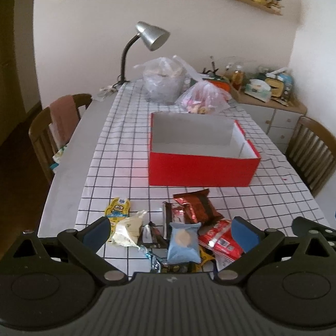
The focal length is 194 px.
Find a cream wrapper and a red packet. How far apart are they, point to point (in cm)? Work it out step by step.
Cream wrapper: at (128, 228), depth ≈ 33.7 cm
Red packet: at (218, 239), depth ≈ 34.7 cm
Gap across the image ≈ 17.1 cm
Depth gap = 34.7 − 33.7 = 1.0 cm
Straight-line distance = √(gap across the image² + depth gap²) = √(17.1² + 1.0²) = 17.1 cm
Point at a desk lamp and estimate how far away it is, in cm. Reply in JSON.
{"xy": [147, 41], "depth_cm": 77.0}
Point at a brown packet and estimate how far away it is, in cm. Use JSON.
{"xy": [196, 208], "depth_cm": 38.9}
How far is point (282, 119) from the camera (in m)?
1.117
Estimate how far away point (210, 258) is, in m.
0.334
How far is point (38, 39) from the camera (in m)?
0.805
